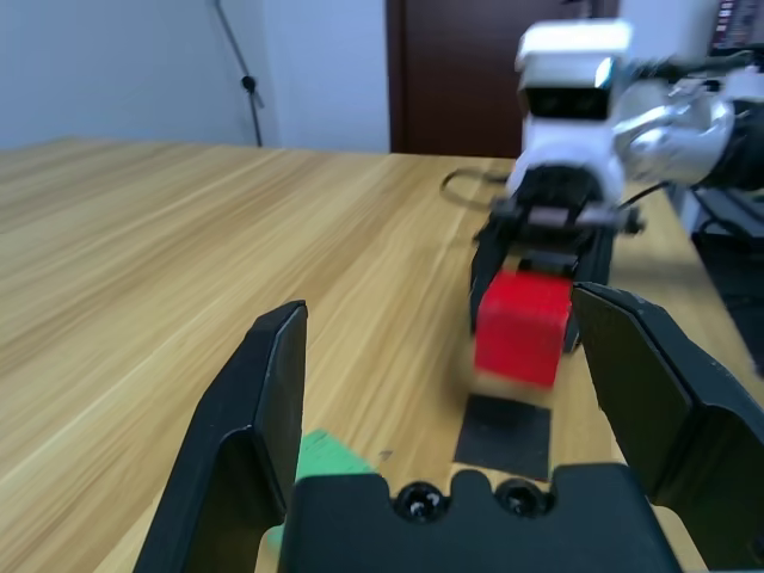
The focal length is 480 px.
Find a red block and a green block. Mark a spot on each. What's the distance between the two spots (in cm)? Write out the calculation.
Red block: pixel (523, 310), depth ≈ 22.1 cm
Green block: pixel (325, 456), depth ≈ 20.9 cm
Difference in the image plane ≈ 11.1 cm
Depth difference = 22.1 − 20.9 = 1.2 cm
Total distance = √(difference in the image plane² + depth difference²) = √(11.1² + 1.2²) = 11.2 cm
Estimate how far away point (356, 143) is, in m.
2.196
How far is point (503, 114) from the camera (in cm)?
198.3
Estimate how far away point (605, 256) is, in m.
0.260
